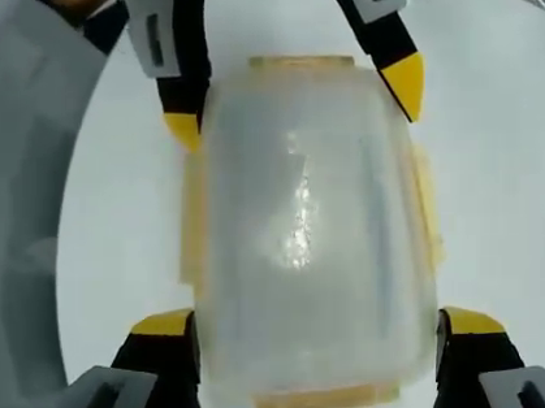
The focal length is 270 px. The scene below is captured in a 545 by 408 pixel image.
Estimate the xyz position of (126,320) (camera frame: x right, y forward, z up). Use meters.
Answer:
(-0.113, 0.176, -0.089)

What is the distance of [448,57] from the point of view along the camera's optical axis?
0.747 ft

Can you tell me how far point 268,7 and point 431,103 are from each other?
0.697 ft

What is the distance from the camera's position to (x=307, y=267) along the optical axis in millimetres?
141

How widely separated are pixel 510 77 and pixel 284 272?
35.2 cm

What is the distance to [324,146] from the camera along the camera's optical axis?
15.6 centimetres

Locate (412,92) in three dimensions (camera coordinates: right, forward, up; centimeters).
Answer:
(6.9, 11.7, 5.6)

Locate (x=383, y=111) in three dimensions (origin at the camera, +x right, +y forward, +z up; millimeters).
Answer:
(67, 154, 57)

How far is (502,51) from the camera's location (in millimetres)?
233

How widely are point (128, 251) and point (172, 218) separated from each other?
1.81 inches

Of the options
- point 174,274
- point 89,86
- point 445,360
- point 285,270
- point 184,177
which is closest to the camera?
point 445,360

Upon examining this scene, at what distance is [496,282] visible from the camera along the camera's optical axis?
0.161m

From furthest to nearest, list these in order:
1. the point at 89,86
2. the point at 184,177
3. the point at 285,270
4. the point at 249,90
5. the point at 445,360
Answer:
the point at 89,86
the point at 184,177
the point at 249,90
the point at 285,270
the point at 445,360

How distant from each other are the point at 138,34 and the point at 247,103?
0.080 m

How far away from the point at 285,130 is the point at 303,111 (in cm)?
1.7

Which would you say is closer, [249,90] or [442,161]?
[249,90]

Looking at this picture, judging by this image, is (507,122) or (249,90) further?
(507,122)

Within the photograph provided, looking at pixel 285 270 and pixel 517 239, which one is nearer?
pixel 285 270

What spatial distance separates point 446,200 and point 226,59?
234 mm

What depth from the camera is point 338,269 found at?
13.8cm

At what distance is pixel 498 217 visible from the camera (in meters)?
0.176

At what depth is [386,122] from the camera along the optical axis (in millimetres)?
152

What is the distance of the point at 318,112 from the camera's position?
15.9cm
